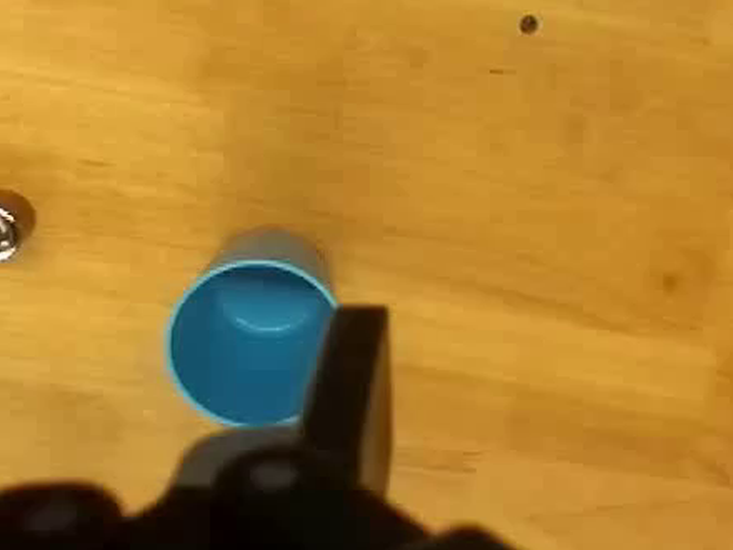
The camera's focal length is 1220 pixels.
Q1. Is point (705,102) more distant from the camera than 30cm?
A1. Yep.

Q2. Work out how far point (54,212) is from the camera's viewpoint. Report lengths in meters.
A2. 0.609m.

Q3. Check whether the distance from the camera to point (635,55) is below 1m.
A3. Yep.

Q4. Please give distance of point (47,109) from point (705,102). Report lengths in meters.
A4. 0.315m.

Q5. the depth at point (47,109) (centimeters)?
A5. 59.3cm.

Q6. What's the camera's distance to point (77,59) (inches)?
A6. 23.0in.

